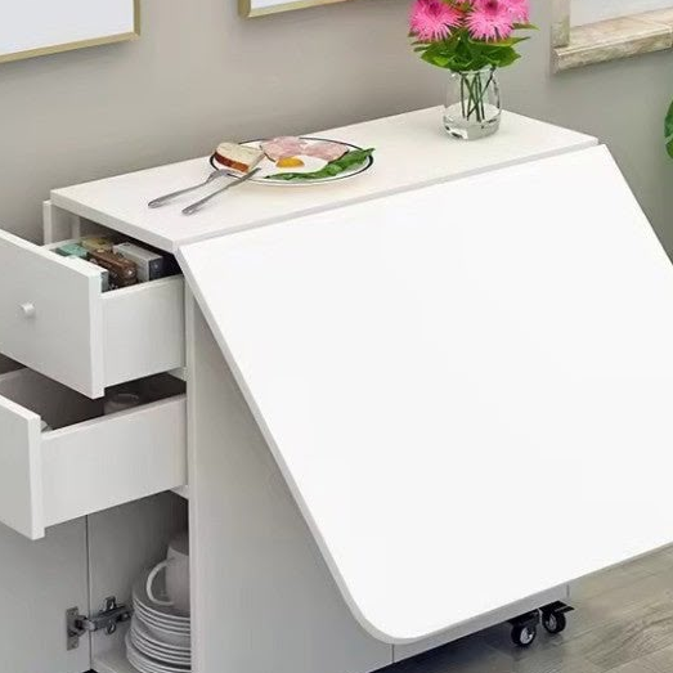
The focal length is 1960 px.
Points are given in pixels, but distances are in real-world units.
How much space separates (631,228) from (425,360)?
0.48 metres

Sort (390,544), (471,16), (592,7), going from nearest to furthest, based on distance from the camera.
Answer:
(390,544) < (471,16) < (592,7)

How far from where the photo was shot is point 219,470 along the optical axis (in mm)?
2793

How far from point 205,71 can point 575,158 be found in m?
0.59

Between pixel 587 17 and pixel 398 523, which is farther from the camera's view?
pixel 587 17

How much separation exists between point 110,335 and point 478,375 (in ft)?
1.69

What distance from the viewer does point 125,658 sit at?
3109 millimetres

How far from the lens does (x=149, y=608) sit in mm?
3011

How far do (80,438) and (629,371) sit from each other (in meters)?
0.81

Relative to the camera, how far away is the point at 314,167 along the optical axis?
2.88 metres

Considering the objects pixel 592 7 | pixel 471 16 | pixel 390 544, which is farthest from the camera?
pixel 592 7

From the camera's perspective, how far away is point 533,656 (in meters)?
3.28

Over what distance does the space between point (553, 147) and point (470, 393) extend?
0.52 metres

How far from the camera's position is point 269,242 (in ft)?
8.82

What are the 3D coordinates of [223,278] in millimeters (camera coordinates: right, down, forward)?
(-152, -78, 2627)

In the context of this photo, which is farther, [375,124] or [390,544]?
[375,124]

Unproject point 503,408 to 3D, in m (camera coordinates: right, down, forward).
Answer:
(0.23, 0.10, 2.74)

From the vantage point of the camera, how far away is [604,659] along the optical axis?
3.27 metres

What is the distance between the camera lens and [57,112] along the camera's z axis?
2.91 meters

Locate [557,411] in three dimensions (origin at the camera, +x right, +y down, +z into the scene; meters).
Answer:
(0.31, 0.11, 2.78)

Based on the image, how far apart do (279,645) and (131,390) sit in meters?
0.45

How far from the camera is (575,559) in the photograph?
8.76 feet
